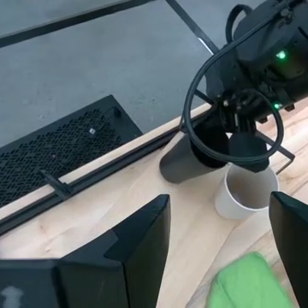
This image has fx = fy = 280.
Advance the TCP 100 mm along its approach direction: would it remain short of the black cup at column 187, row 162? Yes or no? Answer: yes
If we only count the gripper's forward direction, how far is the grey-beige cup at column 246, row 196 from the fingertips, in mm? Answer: 338 mm
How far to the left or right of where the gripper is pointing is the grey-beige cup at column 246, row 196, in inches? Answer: right by 3.2 in
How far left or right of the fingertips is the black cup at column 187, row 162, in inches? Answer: left by 0.8 in
